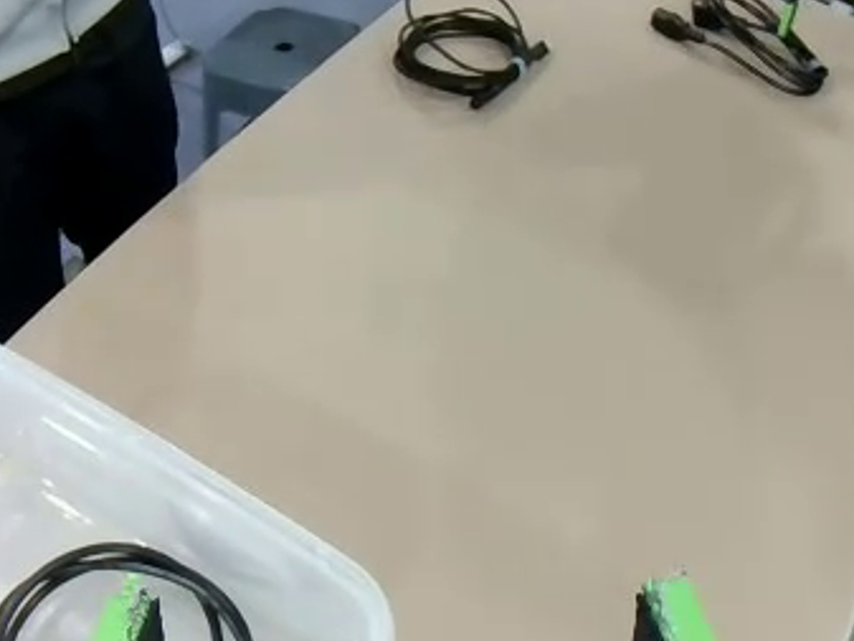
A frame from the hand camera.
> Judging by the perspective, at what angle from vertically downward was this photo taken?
40 deg.
